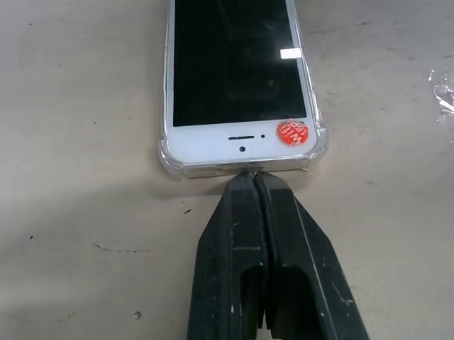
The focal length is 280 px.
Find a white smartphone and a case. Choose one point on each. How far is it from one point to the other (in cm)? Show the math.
White smartphone: at (242, 110), depth ~ 10.7 cm
Case: at (180, 170), depth ~ 10.0 cm
Offset in the image plane ~ 3.2 cm
Depth offset = 10.7 - 10.0 = 0.7 cm
Distance = sqrt(offset in the image plane**2 + depth offset**2) = sqrt(3.2**2 + 0.7**2) = 3.3 cm
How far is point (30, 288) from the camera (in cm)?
9.2
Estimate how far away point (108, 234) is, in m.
0.098
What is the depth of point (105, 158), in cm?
10.9
